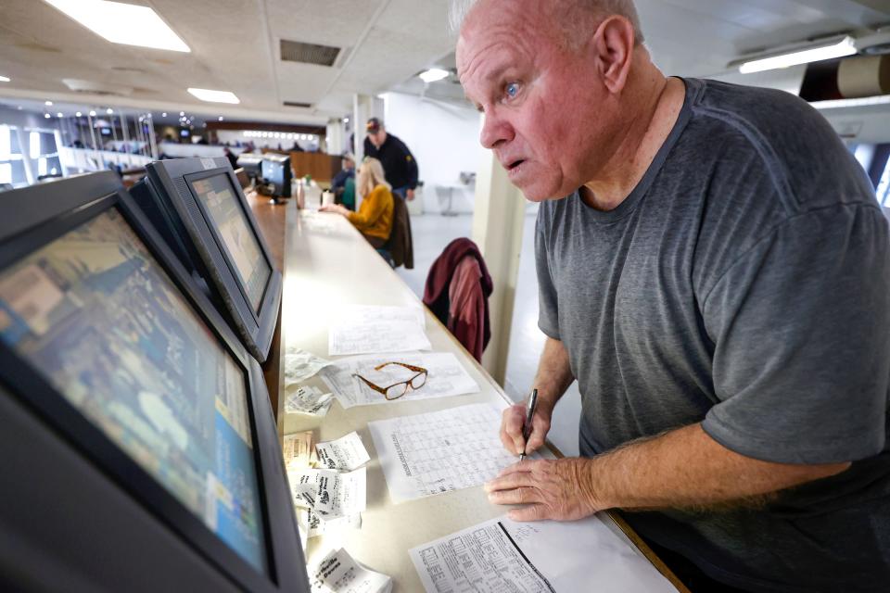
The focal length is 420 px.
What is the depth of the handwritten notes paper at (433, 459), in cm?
86.9
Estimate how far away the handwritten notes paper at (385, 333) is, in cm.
141.8
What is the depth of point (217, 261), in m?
0.76
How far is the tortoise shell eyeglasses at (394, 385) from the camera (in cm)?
108.7
